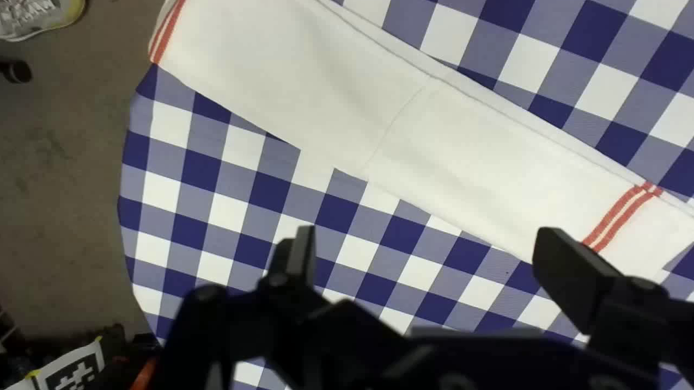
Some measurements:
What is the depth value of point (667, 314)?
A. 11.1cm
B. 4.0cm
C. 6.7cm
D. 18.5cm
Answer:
A
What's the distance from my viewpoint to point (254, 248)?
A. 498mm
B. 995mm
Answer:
A
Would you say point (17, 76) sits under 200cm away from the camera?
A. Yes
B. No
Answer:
A
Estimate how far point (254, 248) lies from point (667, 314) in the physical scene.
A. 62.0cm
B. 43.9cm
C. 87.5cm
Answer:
B
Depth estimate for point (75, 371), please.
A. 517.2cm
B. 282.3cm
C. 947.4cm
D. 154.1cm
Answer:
D
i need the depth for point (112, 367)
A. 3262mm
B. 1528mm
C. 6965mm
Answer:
B
